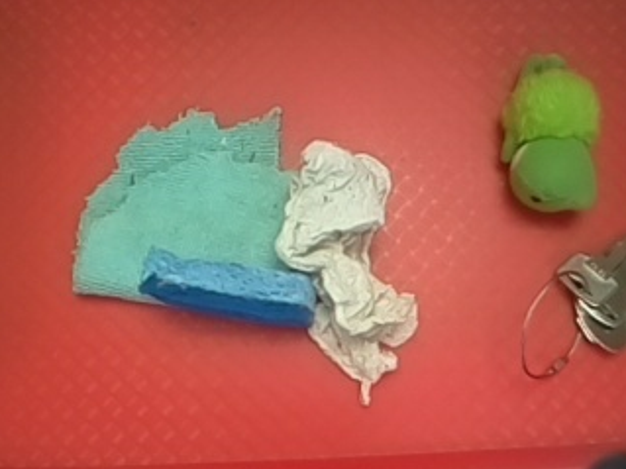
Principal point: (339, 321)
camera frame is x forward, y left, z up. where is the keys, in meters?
0.291, -0.127, 0.011

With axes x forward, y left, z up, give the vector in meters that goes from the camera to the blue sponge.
0.264, 0.045, 0.013

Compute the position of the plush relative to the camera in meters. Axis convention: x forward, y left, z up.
0.273, -0.090, 0.079

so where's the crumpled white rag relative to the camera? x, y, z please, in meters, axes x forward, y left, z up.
0.275, -0.001, 0.029

